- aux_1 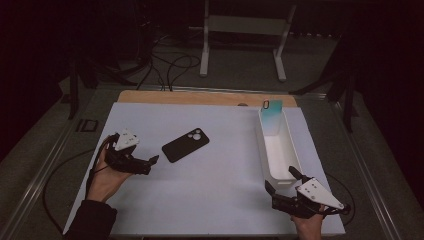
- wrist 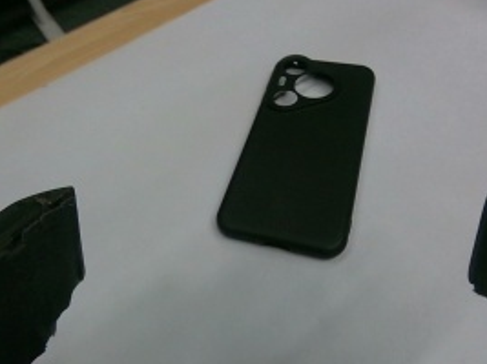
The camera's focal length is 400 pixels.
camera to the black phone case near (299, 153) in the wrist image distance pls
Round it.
10 inches, roughly.
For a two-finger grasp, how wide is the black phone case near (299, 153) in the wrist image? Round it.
I'd put it at 3 inches.
